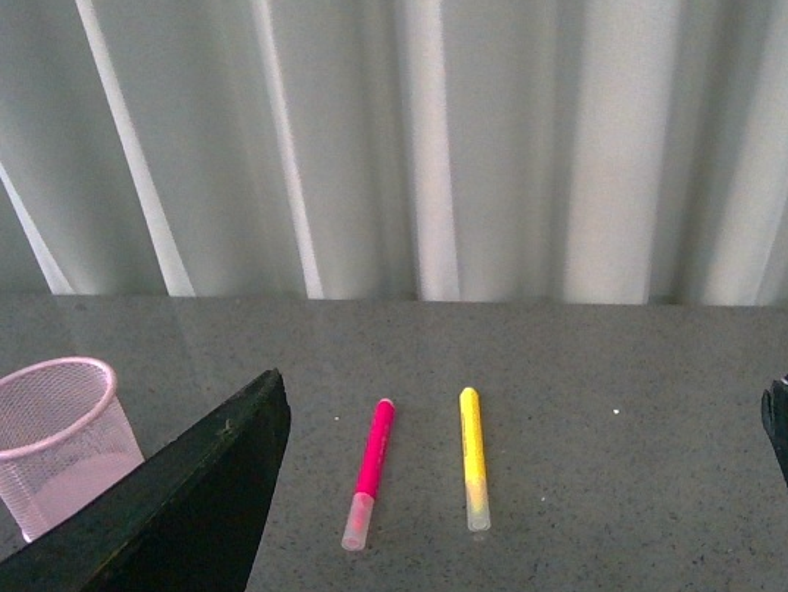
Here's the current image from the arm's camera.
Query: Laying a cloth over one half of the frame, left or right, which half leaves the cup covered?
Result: Left
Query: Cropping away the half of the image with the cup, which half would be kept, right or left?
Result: Right
